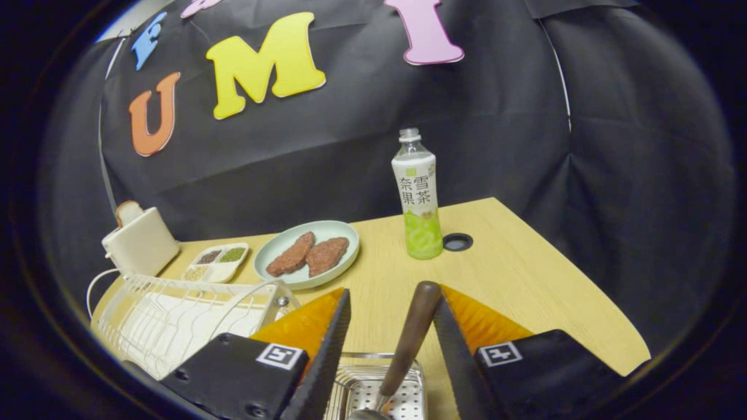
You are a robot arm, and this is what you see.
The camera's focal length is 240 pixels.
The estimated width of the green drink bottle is 4.9 cm.
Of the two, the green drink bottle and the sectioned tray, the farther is the sectioned tray.
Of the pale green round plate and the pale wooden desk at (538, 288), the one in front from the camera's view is the pale wooden desk.
